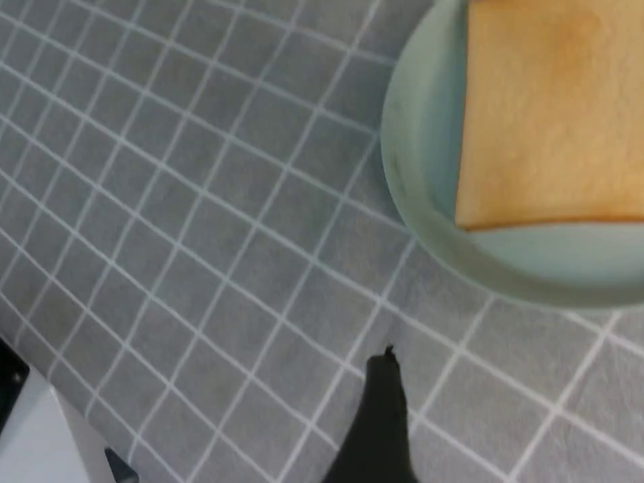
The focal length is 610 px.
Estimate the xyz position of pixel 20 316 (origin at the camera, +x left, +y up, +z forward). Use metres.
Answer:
(0.229, -0.057, 0.460)

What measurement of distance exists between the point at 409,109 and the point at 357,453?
25.5 cm

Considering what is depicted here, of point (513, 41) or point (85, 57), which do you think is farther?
point (85, 57)

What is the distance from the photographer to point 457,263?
0.941 ft

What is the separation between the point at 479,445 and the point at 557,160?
0.427 ft

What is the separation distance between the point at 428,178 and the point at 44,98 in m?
0.35

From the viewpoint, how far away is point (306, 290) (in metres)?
0.34

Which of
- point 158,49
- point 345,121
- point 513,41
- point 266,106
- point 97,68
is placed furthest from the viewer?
point 97,68

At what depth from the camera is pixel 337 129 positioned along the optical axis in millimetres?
345

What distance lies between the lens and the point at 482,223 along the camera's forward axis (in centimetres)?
26.4

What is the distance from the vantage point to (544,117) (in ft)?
0.83

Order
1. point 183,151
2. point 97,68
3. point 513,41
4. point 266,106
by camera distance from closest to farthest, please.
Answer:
point 513,41 < point 266,106 < point 183,151 < point 97,68

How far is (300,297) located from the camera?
337 millimetres

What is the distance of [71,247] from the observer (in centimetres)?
44.5

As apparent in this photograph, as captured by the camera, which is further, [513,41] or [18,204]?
[18,204]

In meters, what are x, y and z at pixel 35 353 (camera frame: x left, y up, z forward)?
(0.210, -0.082, 0.444)

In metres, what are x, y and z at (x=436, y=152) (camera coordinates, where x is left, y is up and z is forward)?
(-0.058, 0.045, 0.308)

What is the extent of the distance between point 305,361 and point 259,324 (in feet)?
0.12

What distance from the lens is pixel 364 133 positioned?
1.099ft

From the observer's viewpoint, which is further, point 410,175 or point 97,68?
point 97,68

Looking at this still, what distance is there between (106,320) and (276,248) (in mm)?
143

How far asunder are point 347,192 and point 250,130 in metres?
0.08

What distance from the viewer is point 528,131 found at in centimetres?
25.4
